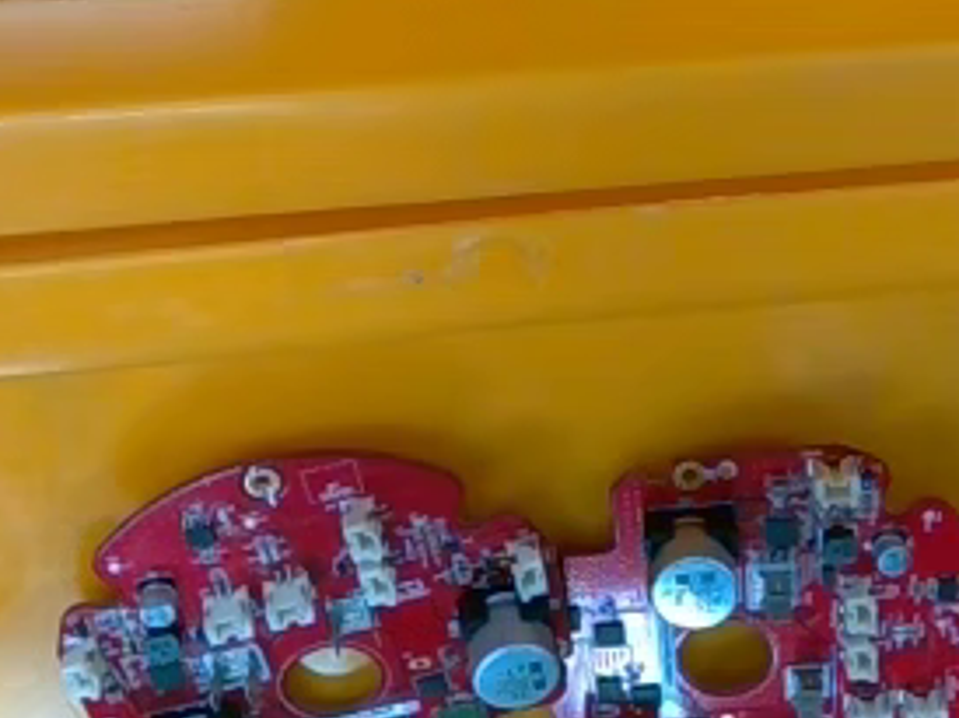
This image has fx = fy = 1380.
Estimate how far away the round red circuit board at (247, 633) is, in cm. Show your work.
Physical size ~ 9.0 cm
Opposite edges: (61, 633), (561, 633)
Size in pixels = 561 - 61 = 500 px
Distance = focal length * physical size / size in pixels = 1380 * 9.0 / 500 = 24.8 cm
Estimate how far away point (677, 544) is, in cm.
24.8
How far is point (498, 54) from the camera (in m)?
0.172
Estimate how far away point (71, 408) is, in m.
0.239
